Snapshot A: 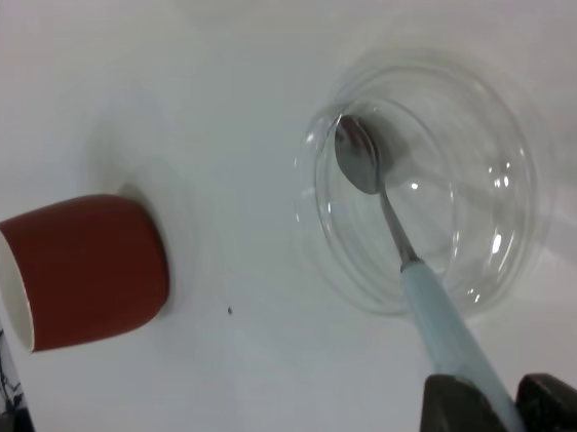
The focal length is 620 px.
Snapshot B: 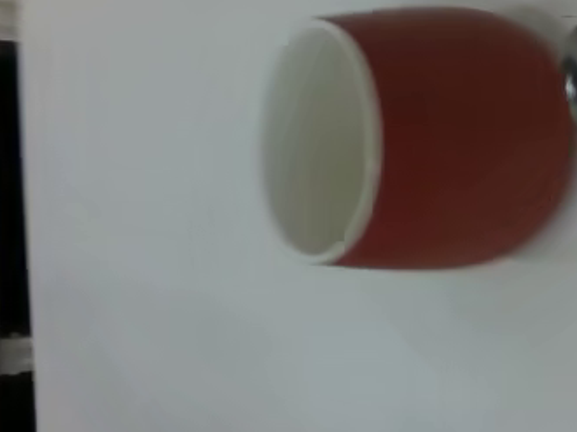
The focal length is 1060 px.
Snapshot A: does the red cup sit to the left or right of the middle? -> left
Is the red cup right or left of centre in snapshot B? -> right
